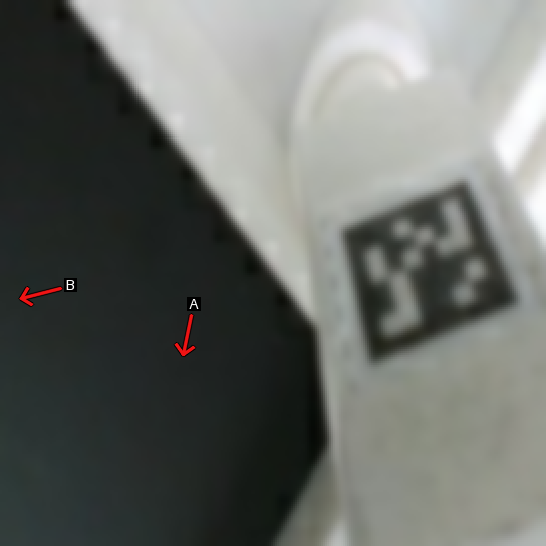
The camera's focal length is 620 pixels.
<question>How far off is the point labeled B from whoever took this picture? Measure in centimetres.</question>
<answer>19.3 cm.</answer>
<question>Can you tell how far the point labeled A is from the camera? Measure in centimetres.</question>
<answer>18.8 cm.</answer>
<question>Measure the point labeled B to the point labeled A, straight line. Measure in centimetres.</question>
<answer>4.8 cm.</answer>
